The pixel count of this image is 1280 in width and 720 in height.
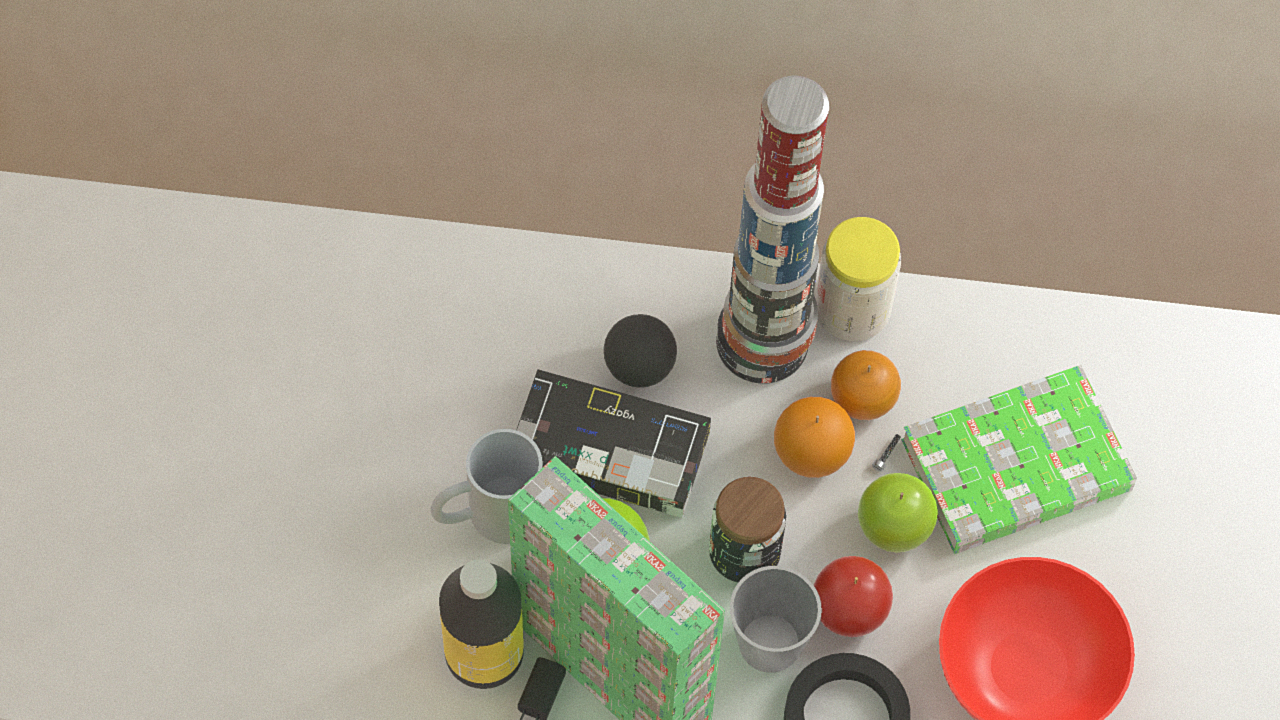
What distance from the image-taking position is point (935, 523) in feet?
8.957

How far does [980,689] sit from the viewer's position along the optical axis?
269.5 centimetres

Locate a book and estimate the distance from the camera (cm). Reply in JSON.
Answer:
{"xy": [1018, 458], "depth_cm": 276.9}

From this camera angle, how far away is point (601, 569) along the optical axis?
244.9cm

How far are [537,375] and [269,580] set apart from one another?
0.301 m

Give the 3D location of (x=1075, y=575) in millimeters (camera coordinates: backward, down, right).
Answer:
(-2701, 188, 380)

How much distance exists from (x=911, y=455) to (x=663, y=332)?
9.85 inches

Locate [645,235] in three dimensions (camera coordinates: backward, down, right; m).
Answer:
(-3.289, -0.132, 0.006)

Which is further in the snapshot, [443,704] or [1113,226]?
[1113,226]

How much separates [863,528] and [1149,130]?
1.741ft

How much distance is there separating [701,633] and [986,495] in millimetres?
425

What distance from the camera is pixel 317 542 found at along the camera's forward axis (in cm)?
275.1

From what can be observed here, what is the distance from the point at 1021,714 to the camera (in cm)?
268.8

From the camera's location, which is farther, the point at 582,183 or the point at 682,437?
the point at 582,183

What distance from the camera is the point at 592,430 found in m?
2.765

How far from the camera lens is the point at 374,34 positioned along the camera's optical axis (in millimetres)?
2983

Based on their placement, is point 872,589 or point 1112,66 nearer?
point 872,589

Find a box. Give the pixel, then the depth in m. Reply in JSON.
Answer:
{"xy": [611, 602], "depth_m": 2.455}

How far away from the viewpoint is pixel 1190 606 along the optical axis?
2.740 meters
